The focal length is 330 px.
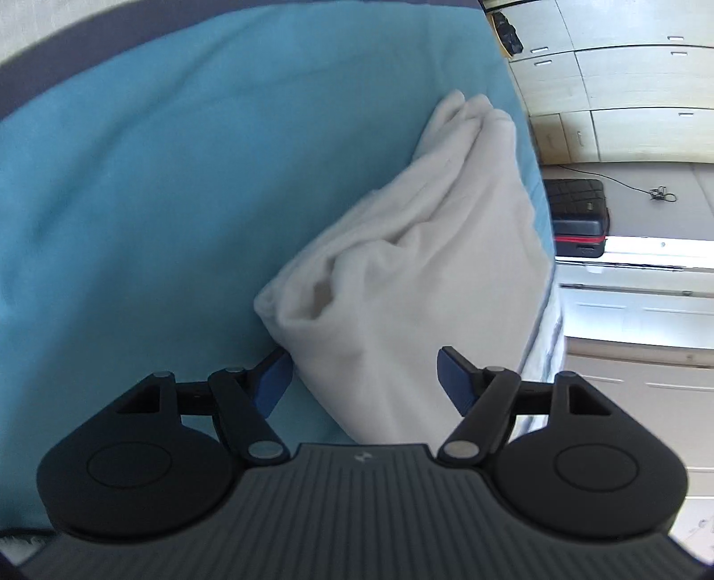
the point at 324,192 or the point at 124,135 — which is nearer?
the point at 124,135

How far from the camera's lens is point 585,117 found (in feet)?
4.579

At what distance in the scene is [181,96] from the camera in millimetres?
123

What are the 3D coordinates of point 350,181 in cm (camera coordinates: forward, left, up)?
(20.8, 0.7, 6.0)

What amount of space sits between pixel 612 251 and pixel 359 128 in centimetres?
156.6

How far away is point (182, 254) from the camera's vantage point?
0.133 m

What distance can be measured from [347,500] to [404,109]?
265mm

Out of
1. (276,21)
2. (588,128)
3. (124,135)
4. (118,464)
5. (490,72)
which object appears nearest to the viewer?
(118,464)

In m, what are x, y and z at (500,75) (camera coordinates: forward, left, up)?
(0.418, -0.217, 0.311)

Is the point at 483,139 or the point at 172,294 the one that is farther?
the point at 483,139

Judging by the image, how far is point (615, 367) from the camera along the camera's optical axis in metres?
1.608

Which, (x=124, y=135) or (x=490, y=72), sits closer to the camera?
(x=124, y=135)

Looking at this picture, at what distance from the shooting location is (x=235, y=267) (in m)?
0.153

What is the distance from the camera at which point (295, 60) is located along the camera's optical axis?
0.550 ft

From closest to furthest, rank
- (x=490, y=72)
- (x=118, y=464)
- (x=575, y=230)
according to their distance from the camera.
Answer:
(x=118, y=464), (x=490, y=72), (x=575, y=230)

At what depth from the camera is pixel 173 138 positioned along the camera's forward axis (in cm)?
12.4

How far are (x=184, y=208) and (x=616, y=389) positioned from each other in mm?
2257

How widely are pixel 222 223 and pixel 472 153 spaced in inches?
8.15

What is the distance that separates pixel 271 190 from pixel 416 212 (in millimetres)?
91

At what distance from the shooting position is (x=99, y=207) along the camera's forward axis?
0.335ft

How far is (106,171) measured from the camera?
0.103m

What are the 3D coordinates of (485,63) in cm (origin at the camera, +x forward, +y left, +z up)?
(37.8, -17.6, 30.0)

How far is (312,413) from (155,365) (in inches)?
3.90
